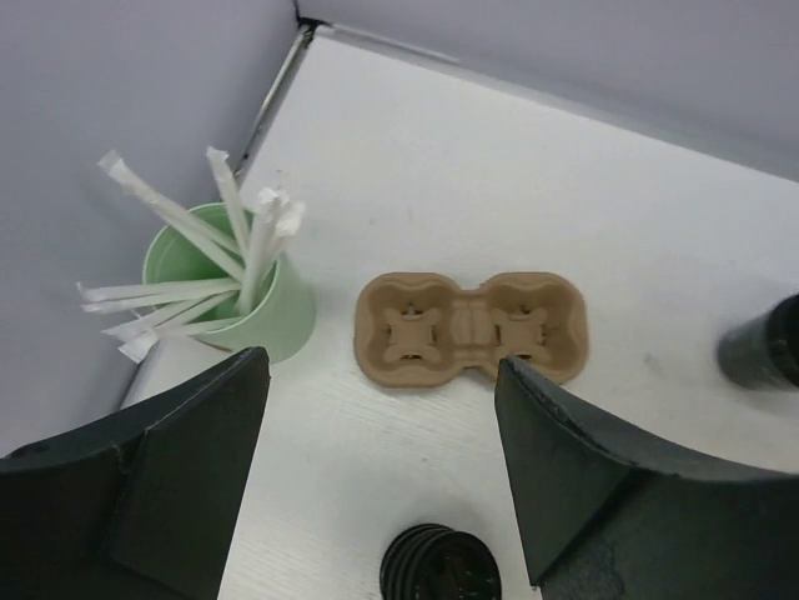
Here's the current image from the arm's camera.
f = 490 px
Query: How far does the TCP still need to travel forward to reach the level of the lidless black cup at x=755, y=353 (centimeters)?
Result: 16.2
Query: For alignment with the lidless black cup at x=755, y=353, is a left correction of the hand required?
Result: no
